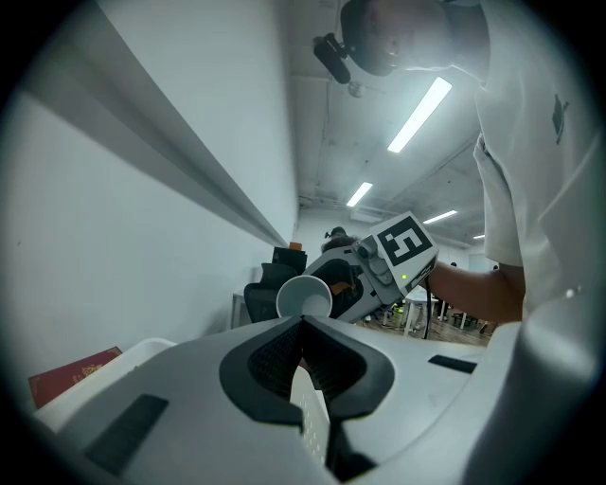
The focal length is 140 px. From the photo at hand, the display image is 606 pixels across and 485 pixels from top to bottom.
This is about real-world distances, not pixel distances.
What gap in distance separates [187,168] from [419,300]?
3001 mm

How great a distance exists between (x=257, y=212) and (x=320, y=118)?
183.9cm

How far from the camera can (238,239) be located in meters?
1.134

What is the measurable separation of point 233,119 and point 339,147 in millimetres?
2459

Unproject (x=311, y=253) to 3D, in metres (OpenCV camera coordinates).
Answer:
(0.257, 0.386, 4.856)

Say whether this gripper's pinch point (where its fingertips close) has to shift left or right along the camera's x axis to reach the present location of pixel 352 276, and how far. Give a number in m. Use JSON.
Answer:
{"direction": "right", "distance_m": 0.069}

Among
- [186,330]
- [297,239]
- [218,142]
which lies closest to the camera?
[218,142]

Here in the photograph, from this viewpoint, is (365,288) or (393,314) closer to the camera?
(365,288)

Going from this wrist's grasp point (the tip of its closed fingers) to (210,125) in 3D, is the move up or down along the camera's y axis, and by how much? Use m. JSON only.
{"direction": "up", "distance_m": 0.481}

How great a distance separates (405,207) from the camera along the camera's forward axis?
4.132 meters

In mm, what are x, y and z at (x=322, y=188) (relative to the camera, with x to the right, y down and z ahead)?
(532, -1530, 3865)

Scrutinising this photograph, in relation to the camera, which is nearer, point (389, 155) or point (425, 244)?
point (425, 244)

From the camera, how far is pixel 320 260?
24.0 cm

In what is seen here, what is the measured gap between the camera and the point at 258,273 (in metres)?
1.856

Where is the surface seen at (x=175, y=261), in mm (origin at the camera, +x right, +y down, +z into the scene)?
(-572, 89, 511)

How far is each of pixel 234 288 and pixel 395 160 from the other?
3.468 meters

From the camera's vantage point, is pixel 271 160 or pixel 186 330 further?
pixel 271 160

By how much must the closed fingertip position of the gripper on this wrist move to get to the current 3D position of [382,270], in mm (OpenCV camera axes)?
(95, -16, 62)

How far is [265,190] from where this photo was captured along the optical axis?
3.866 ft

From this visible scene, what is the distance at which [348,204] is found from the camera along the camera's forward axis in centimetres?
378.4

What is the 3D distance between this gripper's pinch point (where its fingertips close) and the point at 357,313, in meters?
0.097

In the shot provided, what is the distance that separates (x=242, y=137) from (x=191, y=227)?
1.760ft

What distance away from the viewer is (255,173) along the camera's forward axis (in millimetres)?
894

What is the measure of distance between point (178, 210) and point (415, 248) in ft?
2.520

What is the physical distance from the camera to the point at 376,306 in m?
0.168

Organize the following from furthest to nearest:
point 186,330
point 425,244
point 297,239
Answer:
point 297,239 > point 186,330 > point 425,244

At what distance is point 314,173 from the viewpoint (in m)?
3.224
